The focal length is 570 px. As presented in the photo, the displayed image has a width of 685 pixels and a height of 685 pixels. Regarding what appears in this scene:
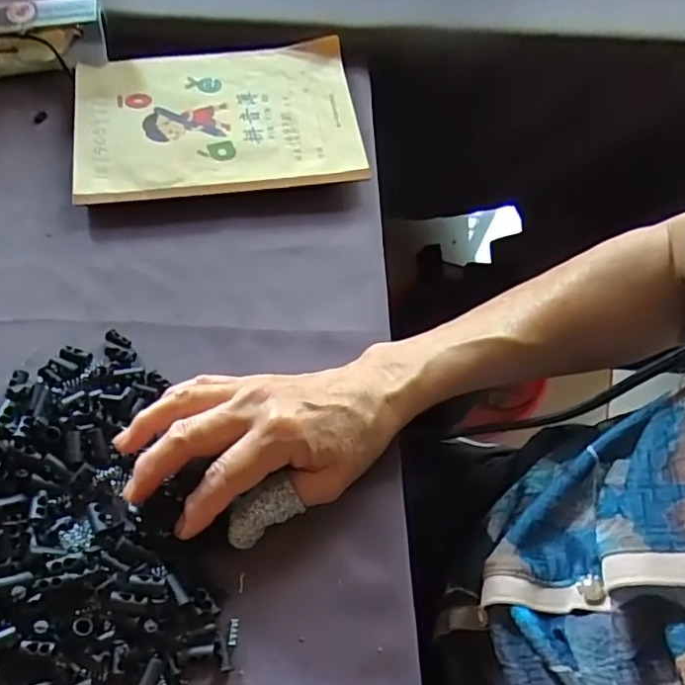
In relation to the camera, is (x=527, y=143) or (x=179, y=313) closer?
(x=179, y=313)

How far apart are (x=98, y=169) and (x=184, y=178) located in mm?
61

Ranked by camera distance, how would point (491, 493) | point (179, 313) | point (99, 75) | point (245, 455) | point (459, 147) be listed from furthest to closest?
point (459, 147), point (99, 75), point (491, 493), point (179, 313), point (245, 455)

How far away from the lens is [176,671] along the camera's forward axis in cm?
25.1

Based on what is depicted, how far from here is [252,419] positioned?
278 millimetres

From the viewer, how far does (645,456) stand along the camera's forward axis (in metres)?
0.263

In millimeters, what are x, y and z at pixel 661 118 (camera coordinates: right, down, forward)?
(294, -205, 605)

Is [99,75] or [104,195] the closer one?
[104,195]

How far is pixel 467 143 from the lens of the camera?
2.059 feet

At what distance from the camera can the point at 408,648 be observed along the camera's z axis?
0.904ft

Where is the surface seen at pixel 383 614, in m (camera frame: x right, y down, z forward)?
(0.021, 0.141, 0.285)

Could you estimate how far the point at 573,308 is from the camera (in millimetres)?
351

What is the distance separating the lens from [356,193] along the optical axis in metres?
0.427

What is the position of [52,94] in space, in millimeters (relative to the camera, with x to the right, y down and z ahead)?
(-231, -195, 453)

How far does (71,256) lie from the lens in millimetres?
380

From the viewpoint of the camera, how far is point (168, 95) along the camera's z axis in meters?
0.445

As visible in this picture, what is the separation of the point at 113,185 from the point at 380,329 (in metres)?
0.212

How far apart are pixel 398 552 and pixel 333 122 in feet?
1.038

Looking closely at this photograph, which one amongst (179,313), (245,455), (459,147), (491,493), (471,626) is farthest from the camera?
(459,147)

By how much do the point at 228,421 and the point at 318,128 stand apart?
262 millimetres

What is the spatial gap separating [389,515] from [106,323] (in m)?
0.211

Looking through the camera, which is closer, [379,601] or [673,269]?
[379,601]

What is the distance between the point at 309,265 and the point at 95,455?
19.0 centimetres
